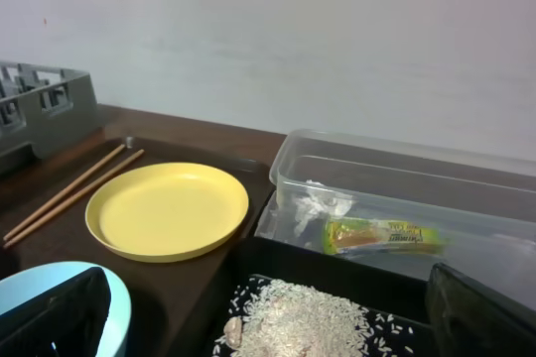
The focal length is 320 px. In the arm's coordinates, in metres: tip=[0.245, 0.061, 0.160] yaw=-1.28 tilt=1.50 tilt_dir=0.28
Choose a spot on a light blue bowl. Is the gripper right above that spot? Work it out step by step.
Light blue bowl: pixel (9, 293)
Spot straight below the gripper: below the image
Gap right in the image ≈ -0.184 m
Gap up in the image ≈ 0.100 m
Image right, in the arm's axes = (cos(yaw), sin(yaw)) = (cos(-1.28), sin(-1.28)) = (0.287, -0.958)
Image up, in the arm's axes = (-sin(yaw), cos(yaw)) = (0.958, 0.287)
Move = gap right × image right + gap up × image up = -0.184 × (0.287, -0.958) + 0.100 × (0.958, 0.287) = (0.043, 0.205) m
New position = tip + move = (0.245, 0.061) + (0.043, 0.205) = (0.288, 0.266) m
Distance to move = √(0.043² + 0.205²) = 0.209 m
Lined up (within 0.02 m)? 0.209 ≥ 0.02, so no
